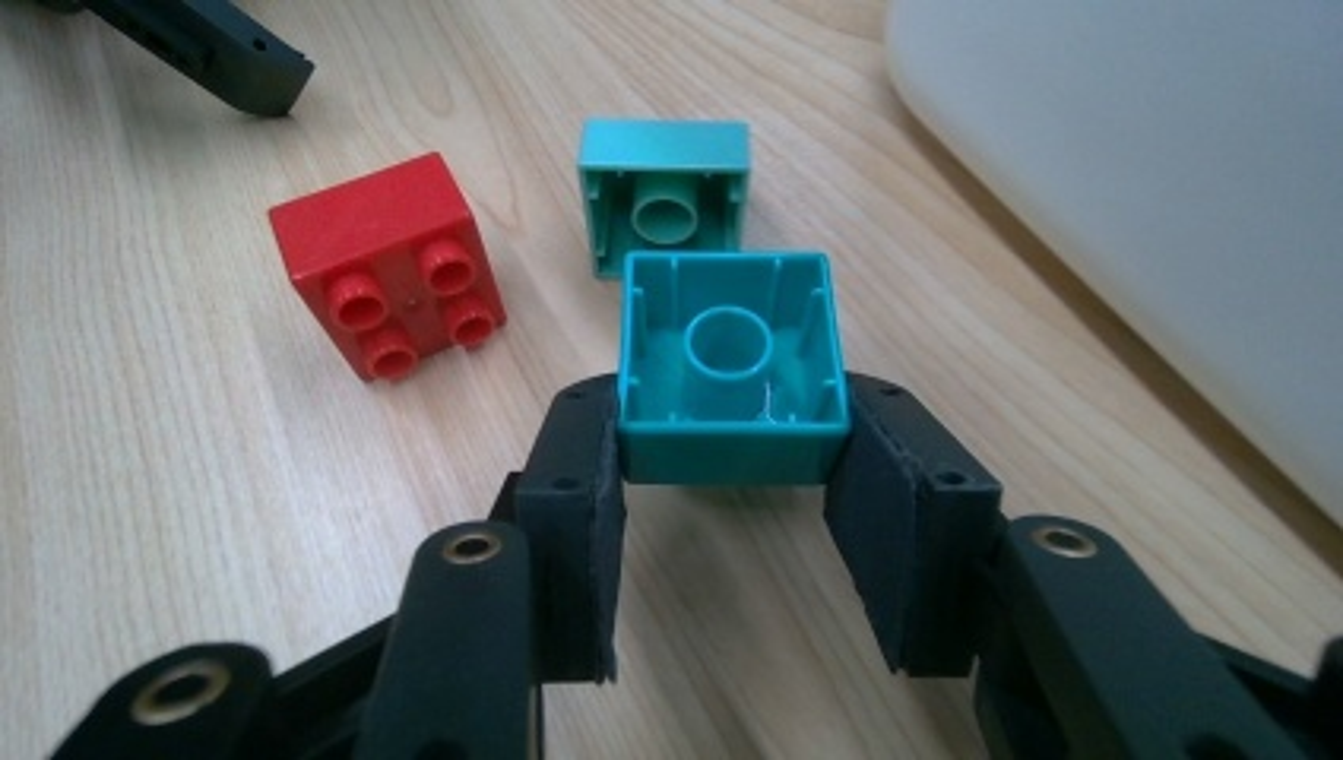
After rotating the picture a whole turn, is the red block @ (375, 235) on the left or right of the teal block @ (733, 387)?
left
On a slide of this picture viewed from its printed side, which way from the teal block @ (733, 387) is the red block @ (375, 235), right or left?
left
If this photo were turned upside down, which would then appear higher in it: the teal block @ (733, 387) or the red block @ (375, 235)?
the teal block
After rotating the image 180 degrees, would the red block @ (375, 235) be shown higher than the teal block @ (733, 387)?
no
